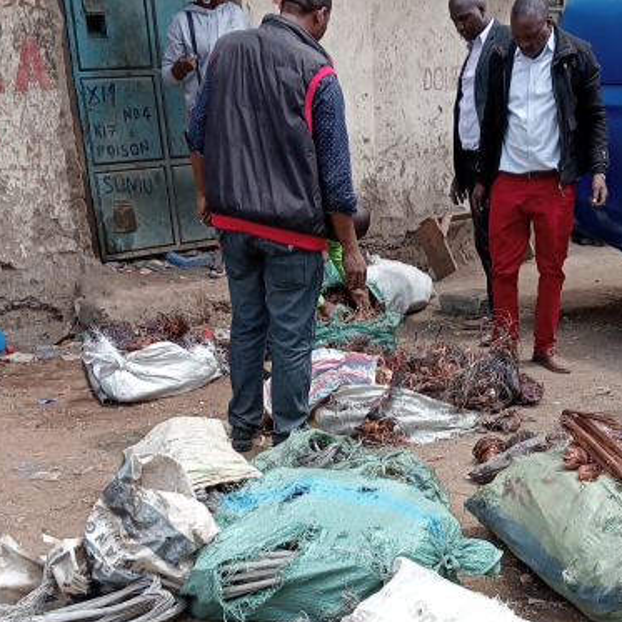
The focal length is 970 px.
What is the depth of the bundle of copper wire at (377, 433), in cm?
467.6
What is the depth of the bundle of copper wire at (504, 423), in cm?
500.0
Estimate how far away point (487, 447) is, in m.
4.477
